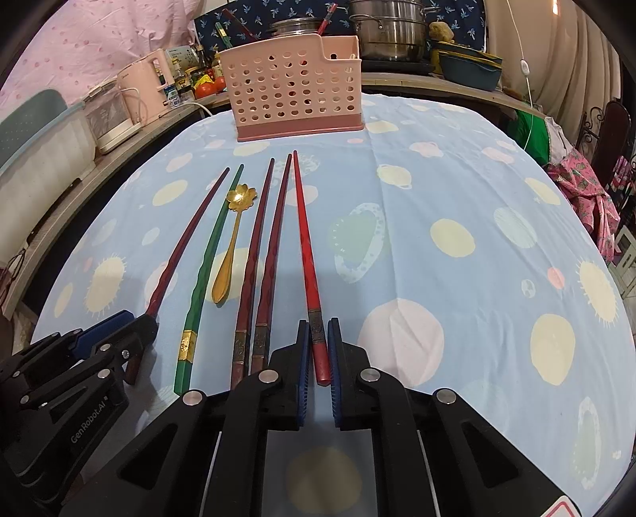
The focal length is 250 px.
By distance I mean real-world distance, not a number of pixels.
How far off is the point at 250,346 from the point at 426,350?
0.093 meters

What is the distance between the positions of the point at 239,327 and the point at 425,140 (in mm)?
294

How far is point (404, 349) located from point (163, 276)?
0.572 ft

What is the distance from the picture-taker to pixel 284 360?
0.279 ft

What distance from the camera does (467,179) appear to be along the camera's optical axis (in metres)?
0.201

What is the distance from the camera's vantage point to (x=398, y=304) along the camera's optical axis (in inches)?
5.15

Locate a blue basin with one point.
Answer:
[469,67]

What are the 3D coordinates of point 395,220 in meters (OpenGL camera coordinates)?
(0.055, 0.034, -0.172)

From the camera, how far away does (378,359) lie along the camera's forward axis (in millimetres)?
113

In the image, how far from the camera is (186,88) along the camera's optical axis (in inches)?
27.19

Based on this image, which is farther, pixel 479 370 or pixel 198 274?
pixel 198 274

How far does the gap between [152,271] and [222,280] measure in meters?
0.077

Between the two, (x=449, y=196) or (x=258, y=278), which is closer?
(x=258, y=278)

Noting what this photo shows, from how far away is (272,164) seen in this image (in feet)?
0.801

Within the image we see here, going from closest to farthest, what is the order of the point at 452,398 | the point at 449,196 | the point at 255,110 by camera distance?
the point at 452,398 → the point at 449,196 → the point at 255,110

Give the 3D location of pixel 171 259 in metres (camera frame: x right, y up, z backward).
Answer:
(-0.120, 0.006, -0.174)

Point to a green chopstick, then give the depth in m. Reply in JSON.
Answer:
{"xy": [207, 259], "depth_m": 0.169}

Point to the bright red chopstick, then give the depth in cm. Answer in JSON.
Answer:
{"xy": [303, 238], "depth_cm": 16.8}

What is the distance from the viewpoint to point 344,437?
0.091 metres

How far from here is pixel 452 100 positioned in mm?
533
